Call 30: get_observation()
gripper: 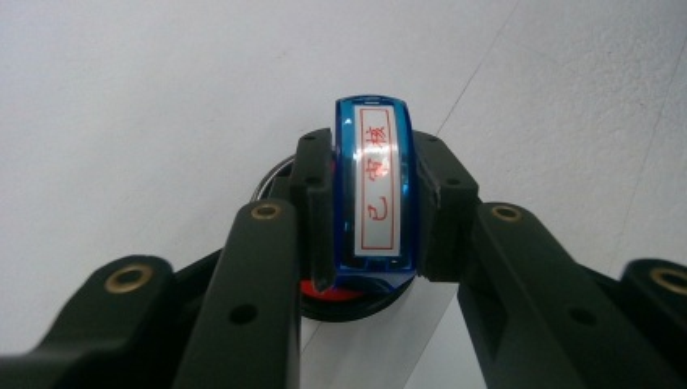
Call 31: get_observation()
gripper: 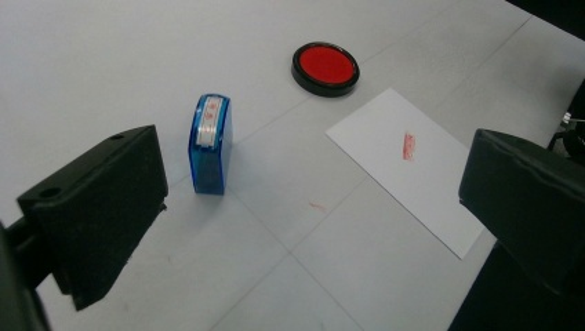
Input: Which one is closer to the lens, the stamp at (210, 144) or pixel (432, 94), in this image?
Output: the stamp at (210, 144)
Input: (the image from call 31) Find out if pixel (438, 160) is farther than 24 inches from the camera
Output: no
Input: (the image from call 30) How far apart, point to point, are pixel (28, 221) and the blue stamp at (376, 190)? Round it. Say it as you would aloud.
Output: five inches
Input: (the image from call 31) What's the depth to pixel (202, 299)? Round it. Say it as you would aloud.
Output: seven inches
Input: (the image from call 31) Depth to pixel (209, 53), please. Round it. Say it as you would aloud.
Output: twelve inches
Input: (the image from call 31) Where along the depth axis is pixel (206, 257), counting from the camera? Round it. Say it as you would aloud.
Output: seven inches
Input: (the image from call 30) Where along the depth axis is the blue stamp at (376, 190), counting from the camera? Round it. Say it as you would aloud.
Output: four inches
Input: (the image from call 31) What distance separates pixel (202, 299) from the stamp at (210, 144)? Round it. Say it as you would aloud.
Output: four inches
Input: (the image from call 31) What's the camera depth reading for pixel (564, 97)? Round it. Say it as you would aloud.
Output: fourteen inches
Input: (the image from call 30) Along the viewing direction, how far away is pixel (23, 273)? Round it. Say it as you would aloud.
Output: five inches
